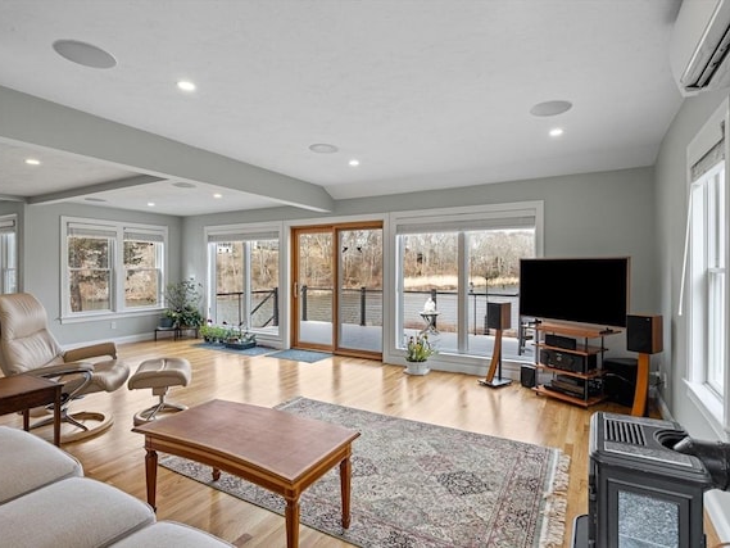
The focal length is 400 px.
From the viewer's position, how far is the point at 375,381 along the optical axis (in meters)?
4.71

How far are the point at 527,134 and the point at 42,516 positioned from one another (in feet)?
12.4

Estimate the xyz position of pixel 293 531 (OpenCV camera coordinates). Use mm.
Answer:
(-294, 1061, 1664)

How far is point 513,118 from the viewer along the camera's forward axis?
3.07 meters

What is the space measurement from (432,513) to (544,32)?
8.18 ft

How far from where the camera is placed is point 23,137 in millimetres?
2694

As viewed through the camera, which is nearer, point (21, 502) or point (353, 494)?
point (21, 502)

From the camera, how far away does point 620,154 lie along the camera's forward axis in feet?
12.7

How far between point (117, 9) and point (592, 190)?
4.31 metres

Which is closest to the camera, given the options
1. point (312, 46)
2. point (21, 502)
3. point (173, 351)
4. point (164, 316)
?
point (21, 502)

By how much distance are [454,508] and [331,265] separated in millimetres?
4422

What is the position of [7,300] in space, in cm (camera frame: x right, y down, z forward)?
(-305, 23, 350)

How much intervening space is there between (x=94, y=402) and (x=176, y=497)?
2318 millimetres

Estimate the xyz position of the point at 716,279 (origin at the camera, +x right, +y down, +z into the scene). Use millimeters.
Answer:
(2115, 31, 2386)

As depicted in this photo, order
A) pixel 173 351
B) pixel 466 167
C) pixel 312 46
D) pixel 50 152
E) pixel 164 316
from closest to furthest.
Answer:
pixel 312 46 → pixel 50 152 → pixel 466 167 → pixel 173 351 → pixel 164 316

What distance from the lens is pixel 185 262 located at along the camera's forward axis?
8050 mm

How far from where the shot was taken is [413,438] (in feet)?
10.1

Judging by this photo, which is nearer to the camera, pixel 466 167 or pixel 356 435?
pixel 356 435

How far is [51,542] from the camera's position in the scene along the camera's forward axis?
1.25m

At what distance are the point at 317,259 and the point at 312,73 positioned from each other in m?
4.22

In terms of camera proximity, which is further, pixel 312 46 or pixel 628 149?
pixel 628 149

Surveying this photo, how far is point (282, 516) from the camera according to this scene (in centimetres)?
215

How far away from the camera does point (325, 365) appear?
550cm
